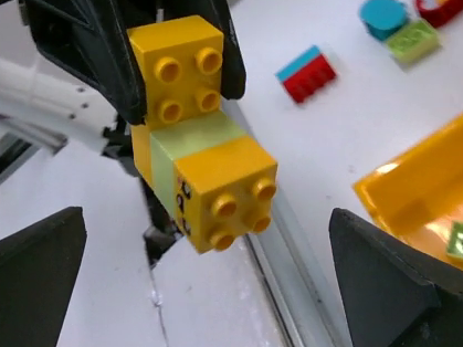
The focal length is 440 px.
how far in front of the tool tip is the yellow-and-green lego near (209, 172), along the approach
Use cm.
0.8 centimeters.
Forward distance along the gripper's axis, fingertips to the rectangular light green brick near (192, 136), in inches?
The rectangular light green brick near (192, 136) is 1.0 inches ahead.
